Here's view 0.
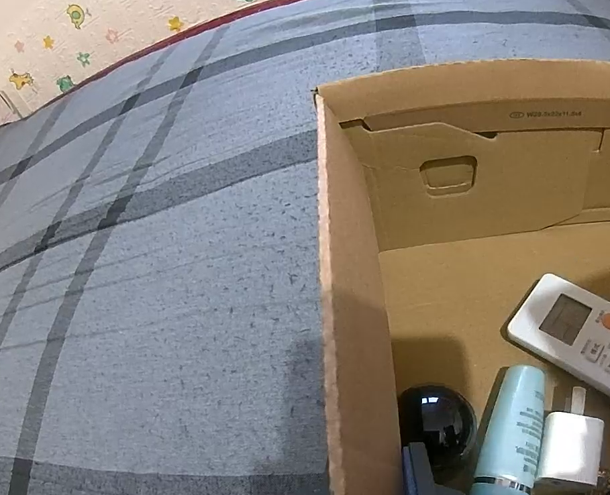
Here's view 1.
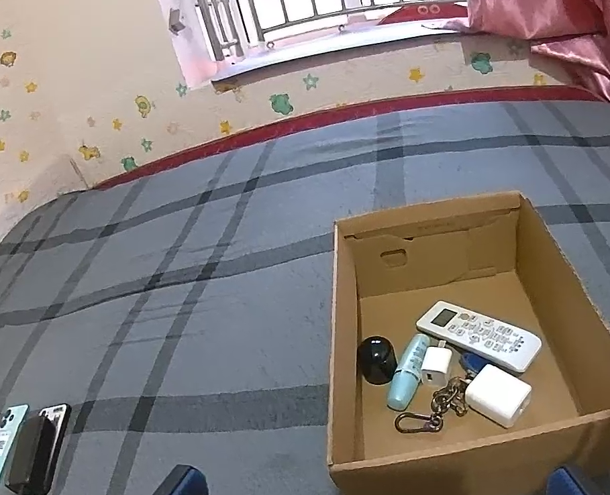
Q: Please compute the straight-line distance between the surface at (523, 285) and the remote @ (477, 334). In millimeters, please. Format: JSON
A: {"result_mm": 116}
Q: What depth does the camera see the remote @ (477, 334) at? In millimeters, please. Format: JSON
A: {"result_mm": 385}
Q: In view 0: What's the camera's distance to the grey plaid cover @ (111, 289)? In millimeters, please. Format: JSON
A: {"result_mm": 328}
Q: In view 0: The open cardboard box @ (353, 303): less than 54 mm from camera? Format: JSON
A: {"result": false}
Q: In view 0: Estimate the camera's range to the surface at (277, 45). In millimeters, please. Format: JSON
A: {"result_mm": 578}
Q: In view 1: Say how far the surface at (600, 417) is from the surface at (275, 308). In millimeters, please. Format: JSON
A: {"result_mm": 429}
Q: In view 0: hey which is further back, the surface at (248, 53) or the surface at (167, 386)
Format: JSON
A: {"result": "surface at (248, 53)"}
